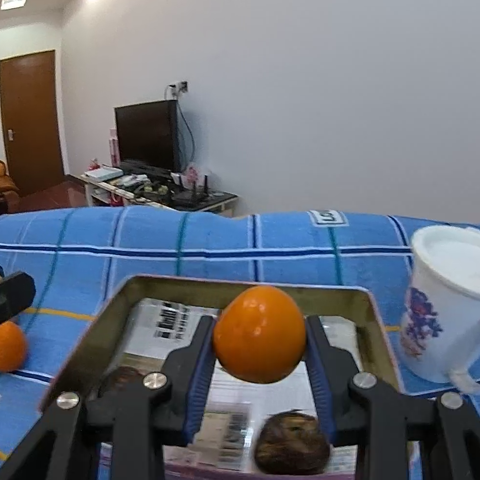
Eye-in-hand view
The way the white mug must go, vertically in the frame, to land at the dark brown fruit at (291, 444) is down.
versus the orange at (259, 339), the white mug in camera depth: farther
Which way the white mug moves to reach the dark brown fruit at (291, 444), left or right in the image: left.
For the orange at (259, 339) versus the dark brown fruit at (291, 444) in the camera frame, the vertical direction is up.
